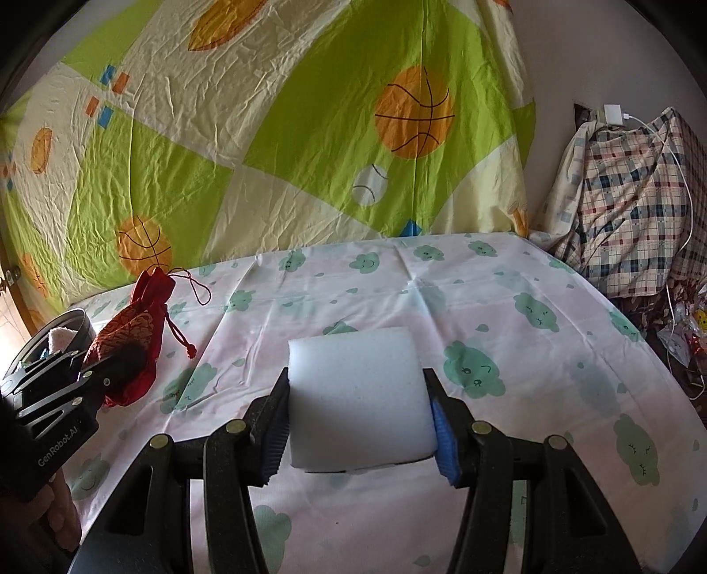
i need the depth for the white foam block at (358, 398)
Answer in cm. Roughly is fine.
About 10 cm
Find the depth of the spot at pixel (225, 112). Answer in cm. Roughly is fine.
About 30 cm
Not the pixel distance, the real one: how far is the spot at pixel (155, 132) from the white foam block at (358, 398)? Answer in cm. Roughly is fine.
About 51 cm
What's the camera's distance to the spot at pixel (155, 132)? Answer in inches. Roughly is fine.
About 11 in
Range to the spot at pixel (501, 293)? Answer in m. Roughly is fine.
About 0.28 m
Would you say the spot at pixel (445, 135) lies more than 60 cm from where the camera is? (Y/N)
N
